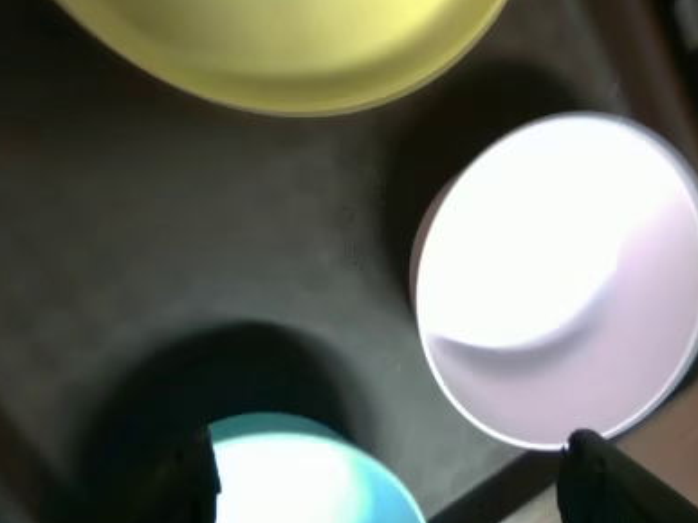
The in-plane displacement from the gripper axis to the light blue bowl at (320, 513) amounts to 2.8 cm to the left and 12.7 cm down.
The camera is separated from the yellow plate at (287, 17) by 21.2 cm.
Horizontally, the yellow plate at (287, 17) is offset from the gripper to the left.
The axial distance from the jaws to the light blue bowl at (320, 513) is 9.4 cm.
